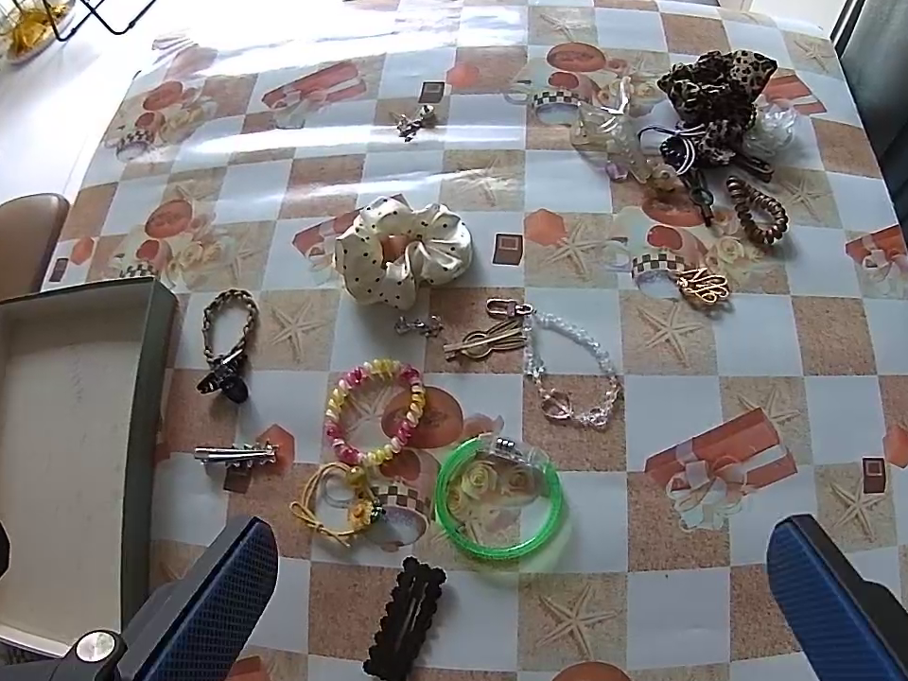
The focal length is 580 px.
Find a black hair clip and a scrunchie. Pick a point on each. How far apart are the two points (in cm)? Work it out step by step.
Black hair clip: at (417, 592), depth: about 32.7 cm
Scrunchie: at (438, 251), depth: about 39.7 cm
Offset in the image plane: about 21.5 cm
Depth offset = 39.7 - 32.7 = 7.0 cm
Straight-line distance = sqrt(offset in the image plane^2 + depth offset^2) = sqrt(21.5^2 + 7.0^2) = 22.6 cm
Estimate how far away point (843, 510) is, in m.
0.346
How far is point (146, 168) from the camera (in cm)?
46.1
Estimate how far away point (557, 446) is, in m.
0.367
